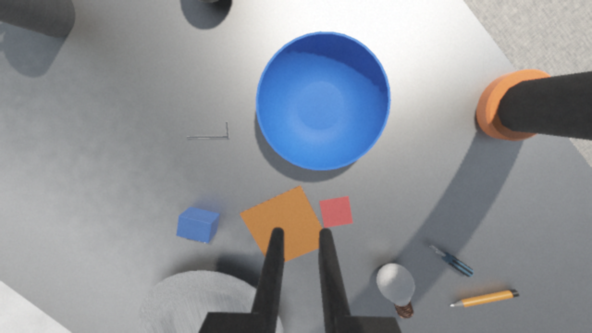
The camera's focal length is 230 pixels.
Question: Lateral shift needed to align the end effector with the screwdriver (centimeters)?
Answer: Right 23.5 cm.

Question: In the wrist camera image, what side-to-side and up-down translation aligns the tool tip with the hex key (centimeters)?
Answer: Left 13.2 cm / up 3.2 cm.

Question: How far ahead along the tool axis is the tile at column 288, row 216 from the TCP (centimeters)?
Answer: Around 22.4 cm.

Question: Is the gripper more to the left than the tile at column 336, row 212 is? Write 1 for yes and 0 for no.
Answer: 1

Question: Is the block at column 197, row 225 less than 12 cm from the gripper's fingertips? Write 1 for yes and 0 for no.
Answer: 0

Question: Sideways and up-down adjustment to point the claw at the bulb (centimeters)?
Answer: Right 13.7 cm / down 17.8 cm.

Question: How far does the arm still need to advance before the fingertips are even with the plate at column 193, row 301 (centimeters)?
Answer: Around 22.5 cm.

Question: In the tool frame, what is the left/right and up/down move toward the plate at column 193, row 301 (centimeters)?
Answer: Left 19.2 cm / down 26.0 cm.

